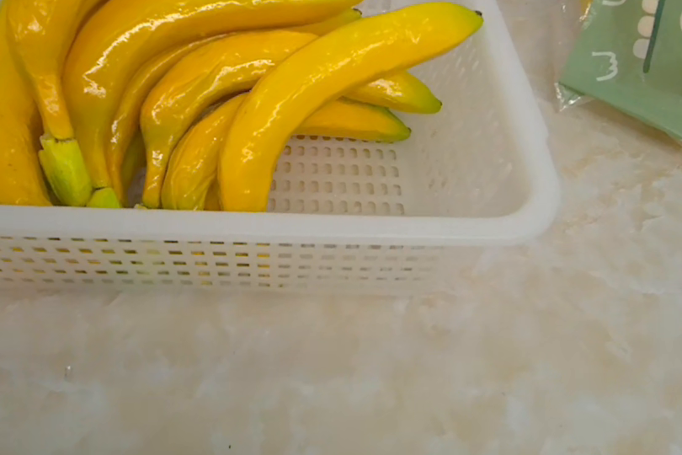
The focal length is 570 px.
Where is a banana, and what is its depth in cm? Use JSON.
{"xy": [384, 43], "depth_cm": 31.5}
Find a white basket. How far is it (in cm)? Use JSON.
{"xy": [339, 197], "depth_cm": 38.0}
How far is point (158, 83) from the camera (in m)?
0.327
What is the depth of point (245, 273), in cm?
29.4
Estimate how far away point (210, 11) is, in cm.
32.2
